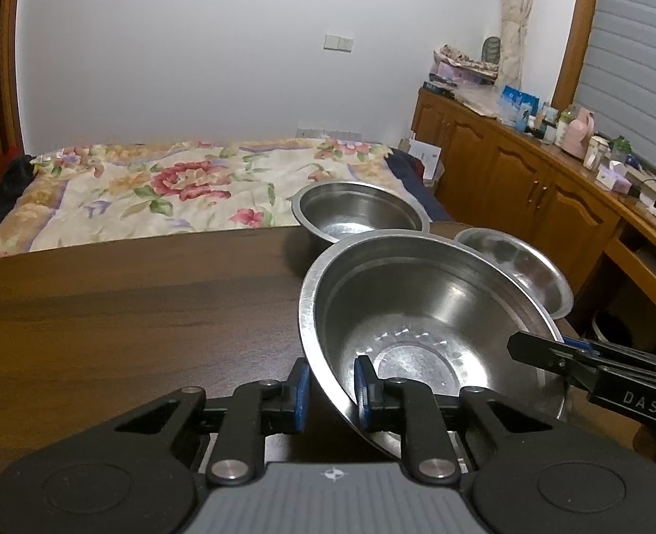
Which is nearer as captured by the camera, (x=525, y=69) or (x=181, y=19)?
(x=181, y=19)

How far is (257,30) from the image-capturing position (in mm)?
1630

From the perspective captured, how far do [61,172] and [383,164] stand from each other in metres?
1.207

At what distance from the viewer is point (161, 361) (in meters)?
0.221

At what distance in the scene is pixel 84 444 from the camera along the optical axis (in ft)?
0.185

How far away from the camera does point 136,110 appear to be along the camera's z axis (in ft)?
5.570

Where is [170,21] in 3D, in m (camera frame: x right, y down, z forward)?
(-0.874, -1.366, 1.433)

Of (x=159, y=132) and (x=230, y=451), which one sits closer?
(x=230, y=451)

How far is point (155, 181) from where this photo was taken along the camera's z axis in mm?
1000

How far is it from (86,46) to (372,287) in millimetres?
2198

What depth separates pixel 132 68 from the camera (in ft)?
5.020

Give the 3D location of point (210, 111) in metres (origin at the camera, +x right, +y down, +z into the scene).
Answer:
(-0.702, -0.931, 1.860)

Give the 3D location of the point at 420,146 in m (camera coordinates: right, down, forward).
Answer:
(0.566, -0.745, 2.020)

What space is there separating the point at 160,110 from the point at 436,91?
1.680 meters

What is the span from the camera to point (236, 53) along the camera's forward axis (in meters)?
1.685

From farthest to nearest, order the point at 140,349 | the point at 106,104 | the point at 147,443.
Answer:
the point at 106,104 → the point at 140,349 → the point at 147,443

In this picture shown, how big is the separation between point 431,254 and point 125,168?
118.5cm

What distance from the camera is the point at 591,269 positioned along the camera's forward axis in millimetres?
1051

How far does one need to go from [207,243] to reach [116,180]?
2.999ft

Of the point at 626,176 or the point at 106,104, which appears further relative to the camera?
the point at 106,104

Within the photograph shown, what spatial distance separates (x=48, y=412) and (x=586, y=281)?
149.3 centimetres

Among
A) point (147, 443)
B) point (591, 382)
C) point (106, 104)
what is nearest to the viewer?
point (147, 443)

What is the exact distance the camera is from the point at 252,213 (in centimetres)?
92.8
